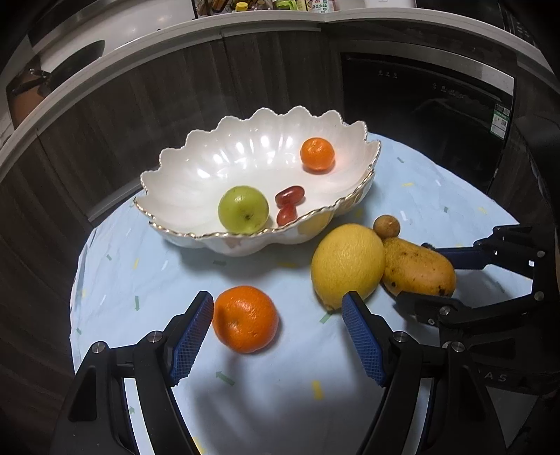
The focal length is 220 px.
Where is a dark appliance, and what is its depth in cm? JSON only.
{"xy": [426, 112], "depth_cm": 41.8}
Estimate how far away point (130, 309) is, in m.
0.172
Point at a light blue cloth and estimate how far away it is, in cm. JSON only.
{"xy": [265, 385], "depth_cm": 12.3}
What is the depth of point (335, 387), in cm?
11.4
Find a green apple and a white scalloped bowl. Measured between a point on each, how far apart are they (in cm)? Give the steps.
Green apple: at (243, 209), depth ≈ 18.4 cm
White scalloped bowl: at (196, 174), depth ≈ 28.9 cm
Gap in the image plane ≈ 11.1 cm
Depth gap = 28.9 − 18.4 = 10.5 cm
Total distance = √(gap in the image plane² + depth gap²) = √(11.1² + 10.5²) = 15.3 cm
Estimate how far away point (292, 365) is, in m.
0.130
